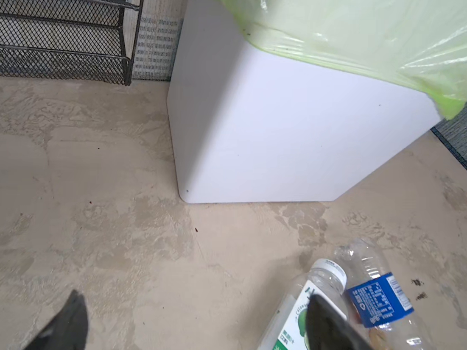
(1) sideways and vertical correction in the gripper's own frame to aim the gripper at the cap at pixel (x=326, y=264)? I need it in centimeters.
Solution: Move 16.1 cm to the right and 18.9 cm down.
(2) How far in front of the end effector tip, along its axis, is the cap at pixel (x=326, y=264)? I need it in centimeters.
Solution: Estimated 18.4 cm.
